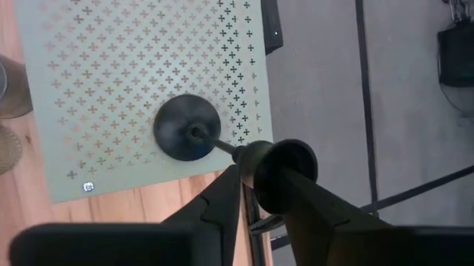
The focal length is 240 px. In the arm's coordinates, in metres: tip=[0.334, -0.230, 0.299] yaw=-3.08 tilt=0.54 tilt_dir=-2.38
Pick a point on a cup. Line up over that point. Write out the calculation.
Cup: at (15, 98)
Going straight down, the gripper lands at: (261, 176)
Gap right in the picture ≈ -0.167 m
Gap up in the picture ≈ 0.055 m
Picture right, in the arm's axes = (cos(yaw), sin(yaw)) = (cos(-3.08), sin(-3.08)) = (-0.998, -0.062)
Picture up, in the arm's axes = (-sin(yaw), cos(yaw)) = (0.062, -0.998)
Move = gap right × picture right + gap up × picture up = -0.167 × (-0.998, -0.062) + 0.055 × (0.062, -0.998) = (0.170, -0.045) m
Goal = tip + move = (0.334, -0.230) + (0.170, -0.045) = (0.504, -0.275) m
Length of the move = √(0.170² + (-0.045)²) = 0.176 m
Lined up to begin with (within 0.02 m)? 0.176 ≥ 0.02, so no
